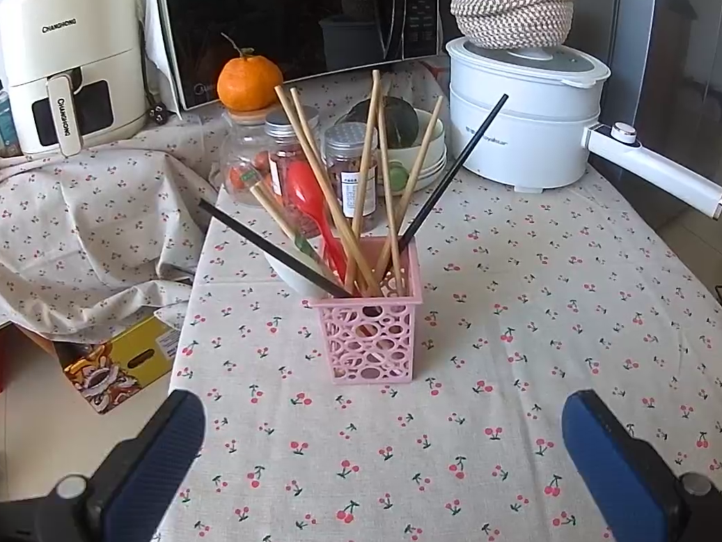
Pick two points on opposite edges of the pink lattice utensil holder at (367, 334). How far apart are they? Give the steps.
Physical span ≈ 7.1 cm
Edge pixels: (321, 327), (417, 310)
Span in pixels = √((417 - 321)² + (327 - 310)²) = 97 px
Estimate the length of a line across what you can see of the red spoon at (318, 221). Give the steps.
Physical span ≈ 10.1 cm
Edge pixels: (291, 162), (344, 278)
Span in pixels = √((344 - 291)² + (278 - 162)²) = 128 px
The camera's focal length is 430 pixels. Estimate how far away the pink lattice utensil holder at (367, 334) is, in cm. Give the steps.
Distance from the camera = focal length × physical span / span in pixels = 430 × 7.1 / 97 = 31.5 cm
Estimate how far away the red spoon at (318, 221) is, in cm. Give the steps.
Distance from the camera = focal length × physical span / span in pixels = 430 × 10.1 / 128 = 33.9 cm
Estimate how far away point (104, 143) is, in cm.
53.4
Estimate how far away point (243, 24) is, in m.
0.508
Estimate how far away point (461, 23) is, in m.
0.515
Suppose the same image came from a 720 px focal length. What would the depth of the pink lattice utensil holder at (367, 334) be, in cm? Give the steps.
Distance from the camera = focal length × physical span / span in pixels = 720 × 7.1 / 97 = 52.7 cm
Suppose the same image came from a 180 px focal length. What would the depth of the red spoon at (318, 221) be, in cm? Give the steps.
Distance from the camera = focal length × physical span / span in pixels = 180 × 10.1 / 128 = 14.2 cm
